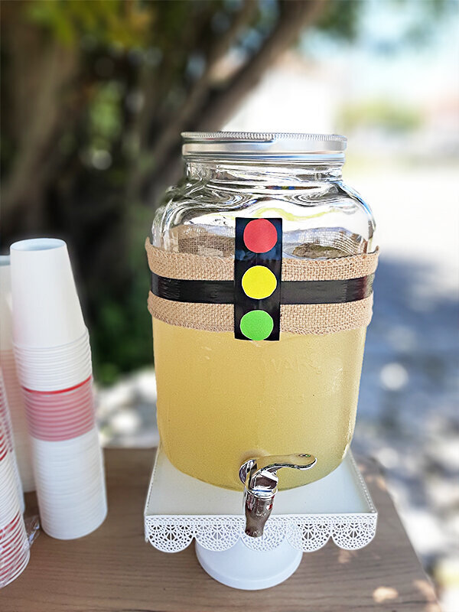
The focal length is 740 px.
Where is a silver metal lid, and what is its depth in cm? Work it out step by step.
Position in the image: (262, 144)
Opposite edges: (184, 142), (345, 145)
Size in the image = √((345 - 184)² + (145 - 142)²) = 161 px
True size ≈ 13.6 cm
Depth = focal length · true size / size in the image = 740 · 13.6 / 161 = 62.5 cm
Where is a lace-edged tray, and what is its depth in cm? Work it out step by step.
Position in the image: (287, 519)
Opposite edges: (144, 512), (376, 514)
Size in the image = √((376 - 144)² + (514 - 512)²) = 232 px
True size ≈ 21.6 cm
Depth = focal length · true size / size in the image = 740 · 21.6 / 232 = 68.9 cm
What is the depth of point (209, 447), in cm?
69.1
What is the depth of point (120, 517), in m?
0.82
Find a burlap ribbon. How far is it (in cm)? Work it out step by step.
Position in the image: (288, 312)
Opposite edges: (150, 294), (370, 296)
Size in the image = √((370 - 150)² + (296 - 294)²) = 220 px
True size ≈ 19.3 cm
Depth = focal length · true size / size in the image = 740 · 19.3 / 220 = 64.9 cm
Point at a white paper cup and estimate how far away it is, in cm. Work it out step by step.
Position in the image: (43, 294)
Opposite edges: (36, 239), (51, 346)
Size in the image = √((51 - 36)² + (346 - 239)²) = 108 px
True size ≈ 9.9 cm
Depth = focal length · true size / size in the image = 740 · 9.9 / 108 = 67.8 cm
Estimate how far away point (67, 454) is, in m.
0.73
